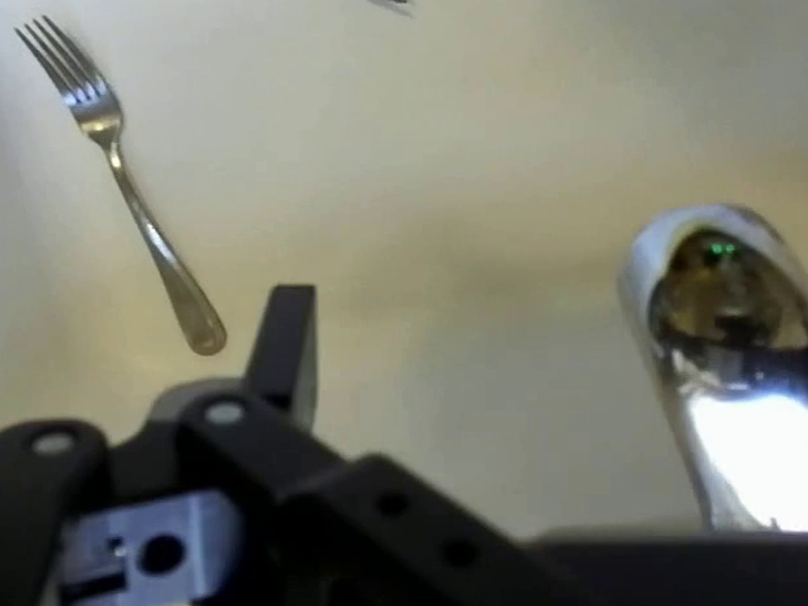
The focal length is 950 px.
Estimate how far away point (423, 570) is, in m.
0.08
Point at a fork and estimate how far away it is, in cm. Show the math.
Pixel: (89, 98)
Opposite edges: (39, 17), (222, 346)
Size in the image = √((222 − 39)² + (346 − 17)²) = 376 px
Real size ≈ 21.3 cm
Depth = focal length × real size ÷ size in the image = 950 × 21.3 ÷ 376 = 53.8 cm
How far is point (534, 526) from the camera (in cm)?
57.5
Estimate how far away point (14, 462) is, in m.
0.10
